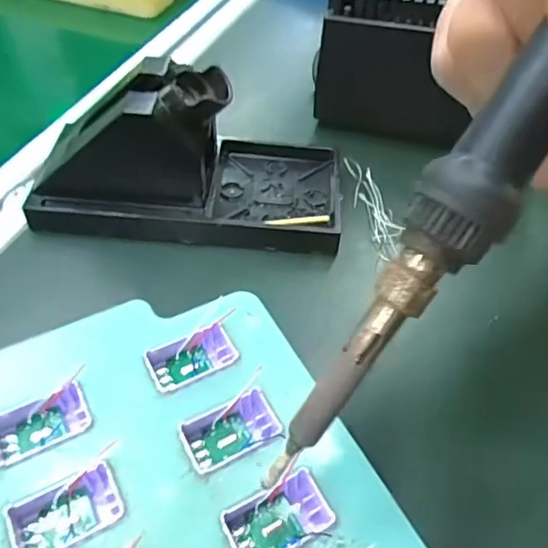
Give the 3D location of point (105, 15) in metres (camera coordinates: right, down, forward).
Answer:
(-0.149, -0.229, 0.463)

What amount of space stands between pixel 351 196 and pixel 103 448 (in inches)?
7.52

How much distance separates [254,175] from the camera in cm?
29.8

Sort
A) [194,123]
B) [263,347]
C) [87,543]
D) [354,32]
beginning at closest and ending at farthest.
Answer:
[87,543]
[263,347]
[194,123]
[354,32]

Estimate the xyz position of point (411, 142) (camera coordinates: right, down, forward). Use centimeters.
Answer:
(8.8, -8.4, 33.6)

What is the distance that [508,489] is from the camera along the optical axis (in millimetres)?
202

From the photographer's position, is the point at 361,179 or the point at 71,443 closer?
the point at 71,443

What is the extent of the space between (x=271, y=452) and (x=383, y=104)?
0.754 ft

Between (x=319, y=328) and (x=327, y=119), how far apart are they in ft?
0.498

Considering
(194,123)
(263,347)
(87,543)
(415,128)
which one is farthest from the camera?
(415,128)

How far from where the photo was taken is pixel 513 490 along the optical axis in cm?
20.2

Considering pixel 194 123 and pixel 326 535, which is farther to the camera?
pixel 194 123

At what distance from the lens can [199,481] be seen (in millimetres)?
166

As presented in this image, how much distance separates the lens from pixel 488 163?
108 millimetres

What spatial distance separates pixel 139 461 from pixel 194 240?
0.127 metres

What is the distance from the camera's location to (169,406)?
7.13 inches

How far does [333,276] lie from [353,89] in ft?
0.410

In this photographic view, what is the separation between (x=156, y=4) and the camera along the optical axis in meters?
0.451

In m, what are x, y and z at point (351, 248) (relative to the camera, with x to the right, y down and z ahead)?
(0.041, -0.013, 0.274)

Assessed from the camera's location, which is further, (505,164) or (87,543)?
(87,543)

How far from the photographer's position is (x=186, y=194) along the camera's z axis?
27.3 cm

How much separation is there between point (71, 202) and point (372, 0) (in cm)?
19.1

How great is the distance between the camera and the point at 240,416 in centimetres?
18.8
